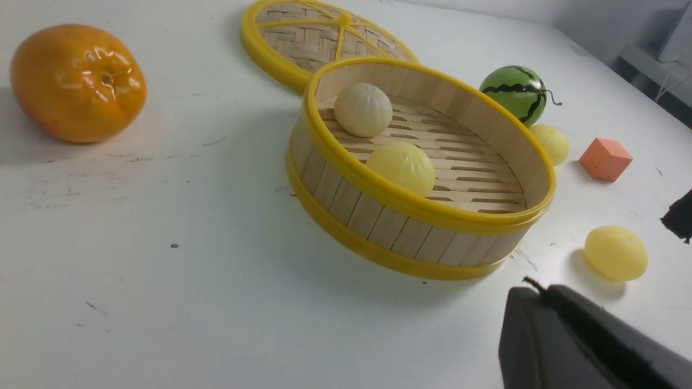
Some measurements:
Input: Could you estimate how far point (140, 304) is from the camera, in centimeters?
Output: about 27.7 centimeters
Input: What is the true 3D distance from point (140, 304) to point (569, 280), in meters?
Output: about 0.340 meters
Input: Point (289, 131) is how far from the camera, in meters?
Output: about 0.450 meters
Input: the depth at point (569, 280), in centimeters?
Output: about 42.2 centimeters
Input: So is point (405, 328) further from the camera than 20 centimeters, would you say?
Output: yes
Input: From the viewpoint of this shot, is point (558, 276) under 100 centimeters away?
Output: yes
